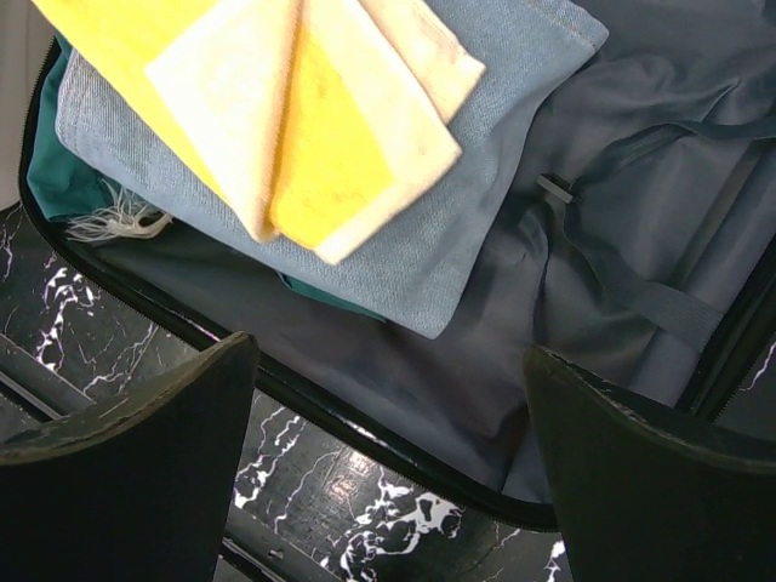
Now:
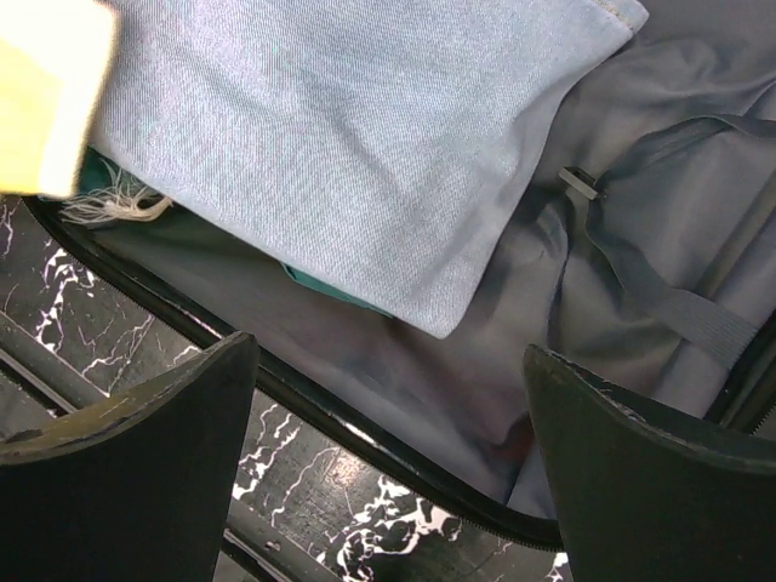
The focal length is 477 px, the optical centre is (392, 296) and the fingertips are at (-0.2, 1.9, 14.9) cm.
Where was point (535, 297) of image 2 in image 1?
[519, 297]
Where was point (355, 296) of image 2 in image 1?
[350, 301]
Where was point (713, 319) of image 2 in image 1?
[684, 308]
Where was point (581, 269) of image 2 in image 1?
[561, 269]
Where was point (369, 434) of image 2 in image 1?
[368, 430]
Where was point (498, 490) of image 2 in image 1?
[493, 479]
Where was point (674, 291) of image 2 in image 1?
[649, 285]
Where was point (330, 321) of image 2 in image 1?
[327, 328]
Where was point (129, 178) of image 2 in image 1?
[130, 197]
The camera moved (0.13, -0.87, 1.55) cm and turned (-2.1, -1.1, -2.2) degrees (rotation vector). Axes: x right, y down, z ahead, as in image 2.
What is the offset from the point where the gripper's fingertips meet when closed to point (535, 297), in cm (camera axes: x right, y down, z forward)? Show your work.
Same point in image 1: (519, 297)
Lens distortion: small, but there's too little parallax to triangulate reliably
Depth: about 30.3 cm
Right of the camera = (x - centre x) * depth / focal length = (535 - 392) * 30.3 / 477 = 9.1 cm
Down from the camera = (y - centre y) * depth / focal length = (297 - 296) * 30.3 / 477 = 0.1 cm
Offset = (right, down, depth) - fingertips = (9.1, 0.1, 30.3) - (-0.2, 1.9, 14.9) = (9.3, -1.8, 15.4) cm
Would closing now pinch that exact spot? no
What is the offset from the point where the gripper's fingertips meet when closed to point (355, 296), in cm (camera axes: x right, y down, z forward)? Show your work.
Same point in image 1: (350, 301)
Lens distortion: small
Without the rotation = (350, 301) rotated by (2.1, 1.1, 2.2) degrees = (359, 282)
Shift in y = 282 - 296 = -14 px
Pixels from centre = 282 - 296 = -14 px
Depth = (focal length * move down - pixels from centre * move ahead) / shift = (477 * (-0.87) - (-14) * 1.55) / (-14) = (-414.99 - (-21.7)) / (-14) = -393.29 / (-14) = 28.1 cm
Right of the camera = (x - centre x) * depth / focal length = (355 - 392) * 28.1 / 477 = -2.2 cm
Down from the camera = (y - centre y) * depth / focal length = (296 - 296) * 28.1 / 477 = 0.0 cm
Offset = (right, down, depth) - fingertips = (-2.2, 0.0, 28.1) - (-0.2, 1.9, 14.9) = (-2.0, -1.9, 13.2) cm
Would closing now pinch that exact spot? no
